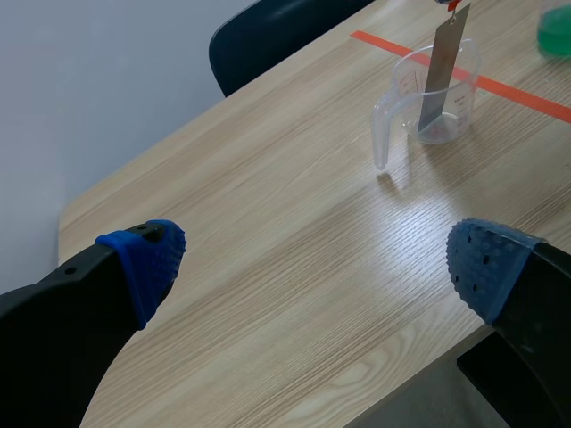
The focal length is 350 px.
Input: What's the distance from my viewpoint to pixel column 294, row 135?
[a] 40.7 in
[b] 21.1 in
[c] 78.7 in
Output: b
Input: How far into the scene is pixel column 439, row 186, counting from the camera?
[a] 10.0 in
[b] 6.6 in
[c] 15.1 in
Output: c
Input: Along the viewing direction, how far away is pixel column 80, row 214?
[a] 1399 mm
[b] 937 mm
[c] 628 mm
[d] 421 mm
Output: c
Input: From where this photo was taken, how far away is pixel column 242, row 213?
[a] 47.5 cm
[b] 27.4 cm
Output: a
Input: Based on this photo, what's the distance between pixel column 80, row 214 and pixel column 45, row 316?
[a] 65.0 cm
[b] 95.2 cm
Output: a
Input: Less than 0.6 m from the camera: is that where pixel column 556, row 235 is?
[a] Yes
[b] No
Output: a
